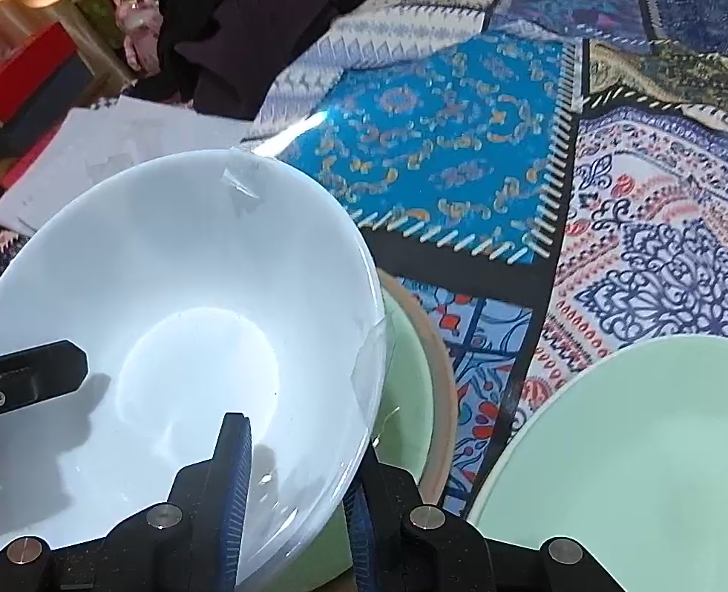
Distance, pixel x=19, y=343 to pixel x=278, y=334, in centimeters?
around 9.1 cm
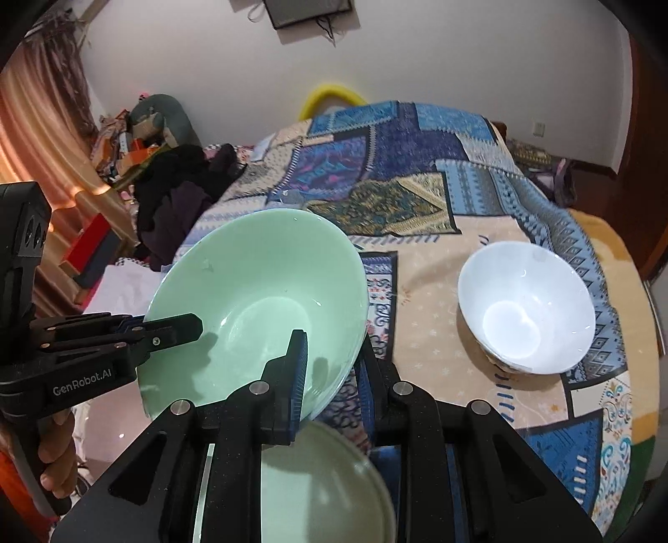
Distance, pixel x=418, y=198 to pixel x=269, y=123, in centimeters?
around 128.9 cm
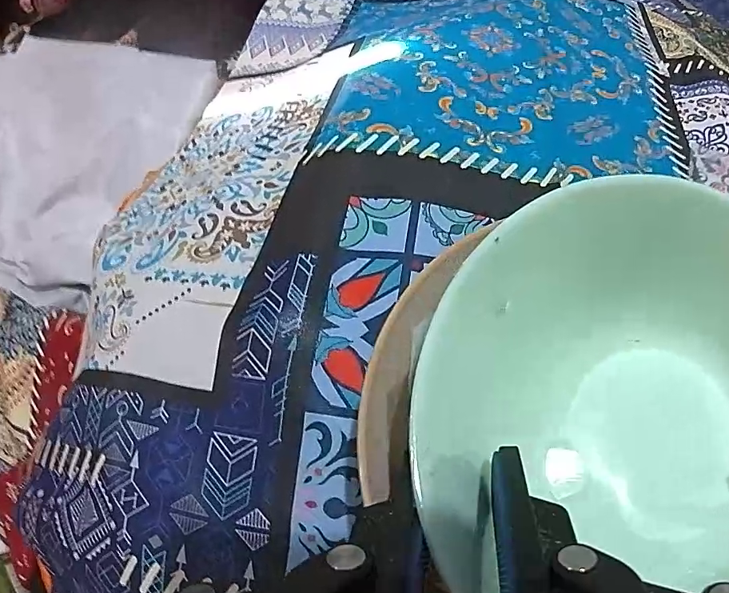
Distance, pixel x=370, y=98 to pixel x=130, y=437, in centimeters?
around 19.6 cm
